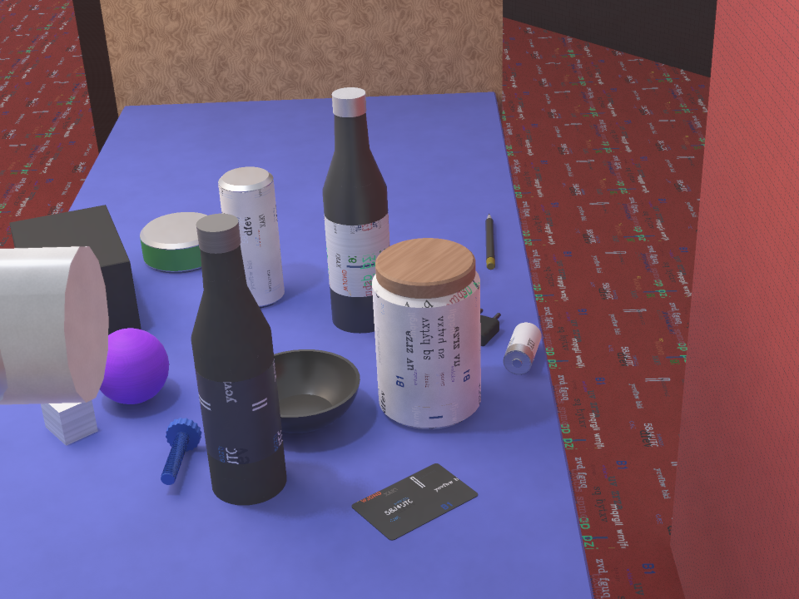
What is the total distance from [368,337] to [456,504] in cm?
26.6

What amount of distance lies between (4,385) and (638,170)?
326.1 centimetres

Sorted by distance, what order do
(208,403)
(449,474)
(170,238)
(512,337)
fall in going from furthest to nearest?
(170,238) → (512,337) → (449,474) → (208,403)

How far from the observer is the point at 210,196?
148.3cm

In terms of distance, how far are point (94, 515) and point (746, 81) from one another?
1.011 meters

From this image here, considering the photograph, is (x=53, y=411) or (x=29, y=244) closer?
(x=53, y=411)

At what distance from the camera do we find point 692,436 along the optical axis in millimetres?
1973

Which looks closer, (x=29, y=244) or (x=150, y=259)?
(x=29, y=244)

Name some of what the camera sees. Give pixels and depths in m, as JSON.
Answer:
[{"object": "card", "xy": [414, 501], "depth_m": 0.968}]

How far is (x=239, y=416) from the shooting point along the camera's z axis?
3.057 ft

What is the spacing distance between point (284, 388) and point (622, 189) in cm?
252.2

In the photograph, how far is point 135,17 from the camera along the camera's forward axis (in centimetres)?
170.1

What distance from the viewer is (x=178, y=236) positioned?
131.3 centimetres

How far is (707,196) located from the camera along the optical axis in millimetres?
1813

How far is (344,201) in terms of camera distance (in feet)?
3.697

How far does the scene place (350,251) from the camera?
1151 mm

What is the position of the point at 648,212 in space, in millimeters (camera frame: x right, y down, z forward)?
(670, -234, 3348)

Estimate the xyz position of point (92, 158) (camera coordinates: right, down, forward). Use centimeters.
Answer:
(-94.3, -43.4, 383.3)
